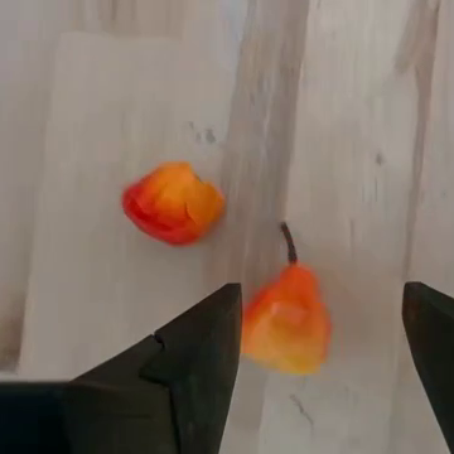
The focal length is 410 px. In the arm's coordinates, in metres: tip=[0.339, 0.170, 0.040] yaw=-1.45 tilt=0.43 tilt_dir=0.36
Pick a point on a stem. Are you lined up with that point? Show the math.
Stem: at (284, 226)
Spot straight below the gripper: (321, 290)
Gap right in the image ≈ -0.013 m
Gap up in the image ≈ 0.022 m
Image right, in the arm's axes = (cos(yaw), sin(yaw)) = (cos(-1.45), sin(-1.45)) = (0.121, -0.993)
Image up, in the arm's axes = (-sin(yaw), cos(yaw)) = (0.993, 0.121)
Move = gap right × image right + gap up × image up = -0.013 × (0.121, -0.993) + 0.022 × (0.993, 0.121) = (0.020, 0.016) m
New position = tip + move = (0.339, 0.170) + (0.020, 0.016) = (0.359, 0.186) m
Length of the move = √(0.020² + 0.016²) = 0.026 m
Lined up (within 0.02 m)? 0.026 ≥ 0.02, so no
